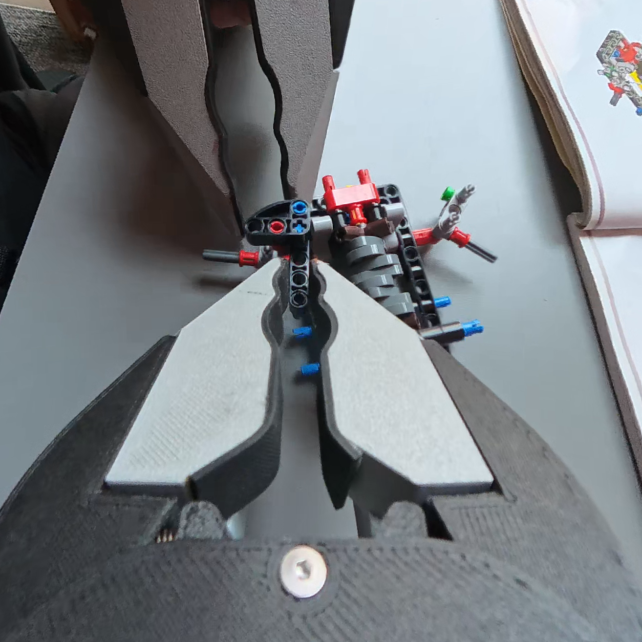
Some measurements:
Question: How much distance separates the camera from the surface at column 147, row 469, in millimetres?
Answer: about 66 millimetres

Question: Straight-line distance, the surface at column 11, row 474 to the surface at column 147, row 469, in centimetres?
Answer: about 12 centimetres

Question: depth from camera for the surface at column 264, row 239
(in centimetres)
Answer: about 14 centimetres

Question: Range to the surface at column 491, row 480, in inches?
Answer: about 3 inches

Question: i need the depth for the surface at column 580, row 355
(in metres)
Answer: about 0.19 metres

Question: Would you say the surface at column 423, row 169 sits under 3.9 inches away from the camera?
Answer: no

